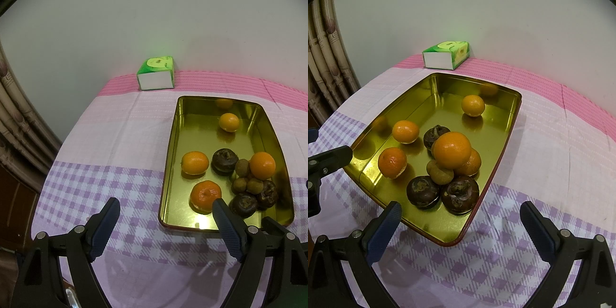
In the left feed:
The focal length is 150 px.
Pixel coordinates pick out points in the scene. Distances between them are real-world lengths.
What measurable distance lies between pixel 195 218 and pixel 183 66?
1.523ft

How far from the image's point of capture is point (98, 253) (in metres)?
0.066

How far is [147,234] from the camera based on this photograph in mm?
179

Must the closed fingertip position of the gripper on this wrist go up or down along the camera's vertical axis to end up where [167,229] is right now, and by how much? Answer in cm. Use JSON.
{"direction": "down", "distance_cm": 6.2}

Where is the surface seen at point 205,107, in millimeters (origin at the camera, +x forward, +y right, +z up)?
(277, 103, 96)

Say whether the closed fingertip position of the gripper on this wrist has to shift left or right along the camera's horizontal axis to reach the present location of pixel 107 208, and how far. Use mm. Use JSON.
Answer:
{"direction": "left", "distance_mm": 42}

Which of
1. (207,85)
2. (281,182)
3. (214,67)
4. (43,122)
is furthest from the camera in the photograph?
(43,122)

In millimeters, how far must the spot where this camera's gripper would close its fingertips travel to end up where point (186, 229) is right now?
46

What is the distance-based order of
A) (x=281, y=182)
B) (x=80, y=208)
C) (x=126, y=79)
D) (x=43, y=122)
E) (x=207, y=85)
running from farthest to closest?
(x=43, y=122), (x=126, y=79), (x=207, y=85), (x=80, y=208), (x=281, y=182)

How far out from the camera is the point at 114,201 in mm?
102

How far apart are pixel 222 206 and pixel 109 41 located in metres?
0.565

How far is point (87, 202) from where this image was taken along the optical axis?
0.223m

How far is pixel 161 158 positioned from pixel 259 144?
0.626 ft

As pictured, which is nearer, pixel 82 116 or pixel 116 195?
pixel 116 195

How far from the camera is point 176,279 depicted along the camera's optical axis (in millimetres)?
135

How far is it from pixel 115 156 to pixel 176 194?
13.2cm

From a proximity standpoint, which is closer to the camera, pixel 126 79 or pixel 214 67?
pixel 214 67

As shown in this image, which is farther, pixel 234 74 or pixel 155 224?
pixel 234 74

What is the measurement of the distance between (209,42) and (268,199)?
1.505 ft

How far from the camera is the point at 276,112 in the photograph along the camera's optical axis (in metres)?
0.270

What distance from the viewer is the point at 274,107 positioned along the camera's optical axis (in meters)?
0.281

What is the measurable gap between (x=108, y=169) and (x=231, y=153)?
0.207m

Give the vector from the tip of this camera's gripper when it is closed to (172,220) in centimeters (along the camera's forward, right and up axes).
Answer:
(5.5, 1.5, -5.0)

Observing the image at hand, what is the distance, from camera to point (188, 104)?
0.910ft

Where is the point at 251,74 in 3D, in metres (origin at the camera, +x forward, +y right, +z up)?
(0.371, 0.334, 0.289)

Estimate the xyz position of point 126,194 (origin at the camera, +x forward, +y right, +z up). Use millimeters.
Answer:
(218, -43, -62)

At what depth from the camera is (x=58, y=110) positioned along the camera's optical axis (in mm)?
705
